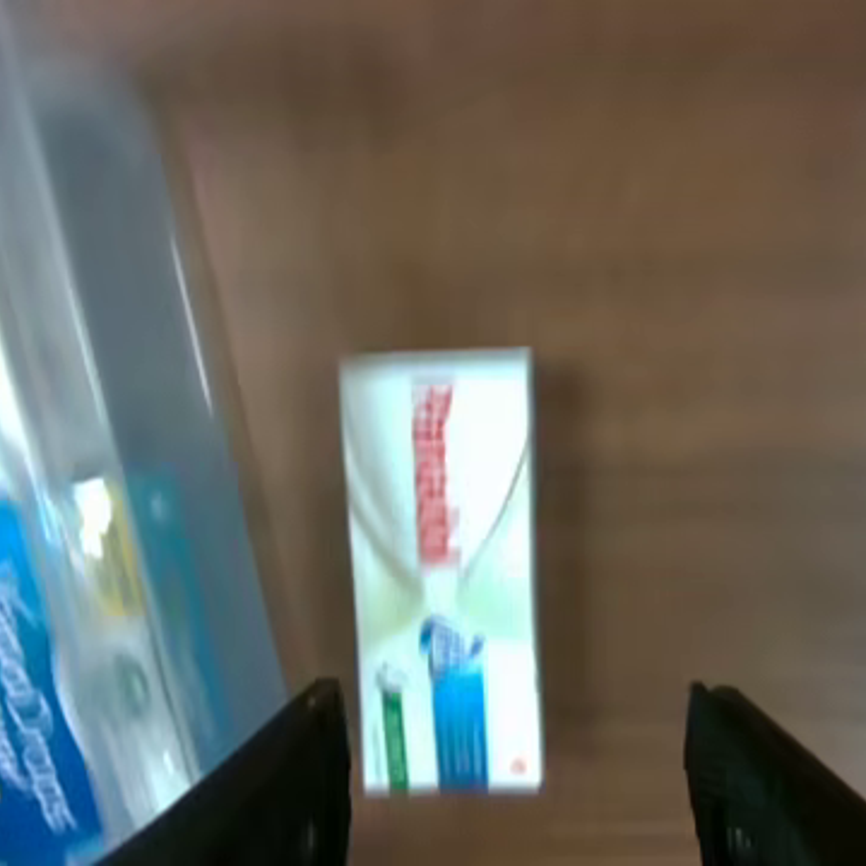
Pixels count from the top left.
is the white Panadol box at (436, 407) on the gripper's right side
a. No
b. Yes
a
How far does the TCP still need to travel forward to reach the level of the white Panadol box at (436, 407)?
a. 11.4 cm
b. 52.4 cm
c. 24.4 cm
a
